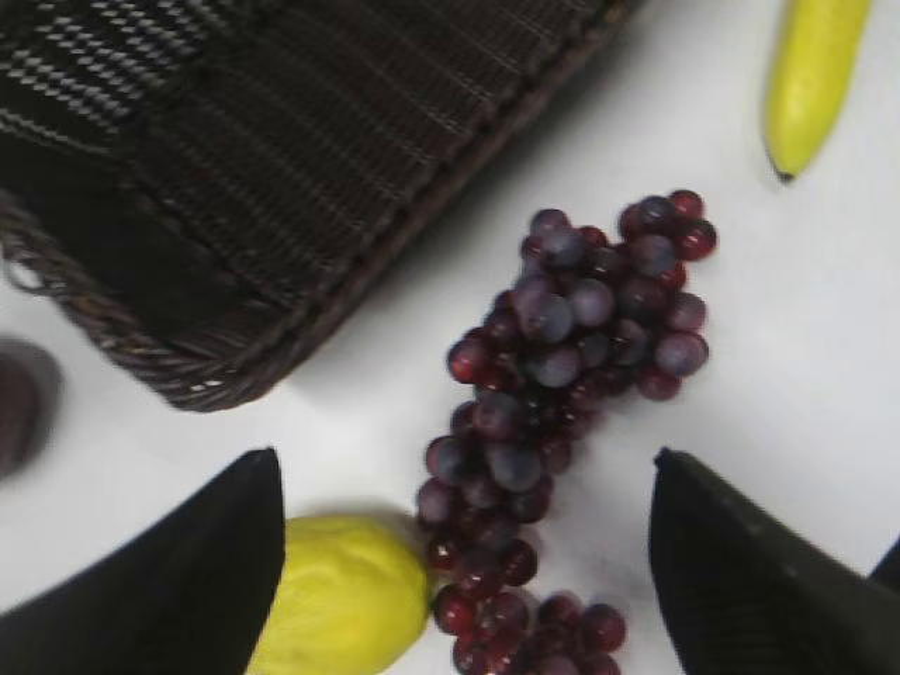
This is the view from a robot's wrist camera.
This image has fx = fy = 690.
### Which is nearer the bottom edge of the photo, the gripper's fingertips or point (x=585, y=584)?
point (x=585, y=584)

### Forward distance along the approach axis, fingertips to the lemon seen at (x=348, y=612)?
roughly 8.2cm

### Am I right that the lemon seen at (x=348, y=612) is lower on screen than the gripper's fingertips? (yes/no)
yes

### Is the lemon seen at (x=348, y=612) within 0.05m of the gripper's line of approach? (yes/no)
no

